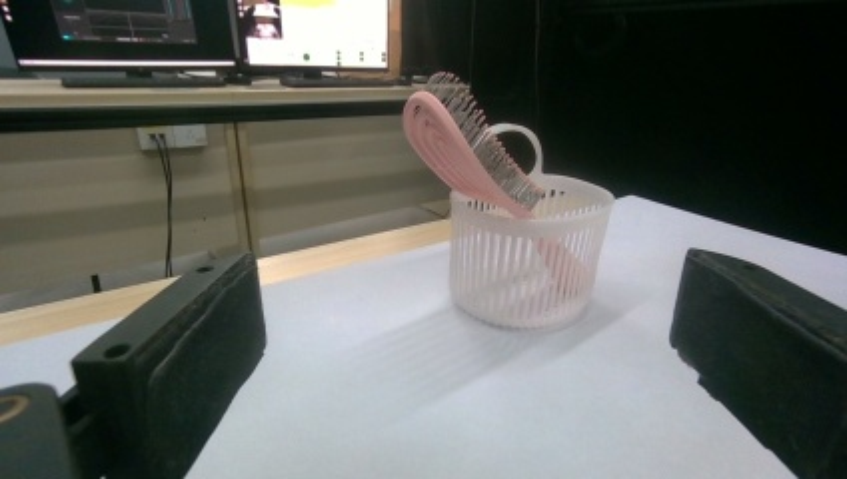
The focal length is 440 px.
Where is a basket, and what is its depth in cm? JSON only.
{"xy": [522, 260], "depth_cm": 30.1}
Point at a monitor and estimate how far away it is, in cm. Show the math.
Position in the image: (304, 36)
Opposite edges: (240, 37), (388, 37)
Span in pixels = 388 - 240 = 148 px
Physical span ≈ 58.2 cm
Distance = focal length × physical span / span in pixels = 440 × 58.2 / 148 = 173.0 cm
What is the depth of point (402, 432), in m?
0.24
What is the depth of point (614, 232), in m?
0.53
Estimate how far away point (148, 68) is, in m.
1.42
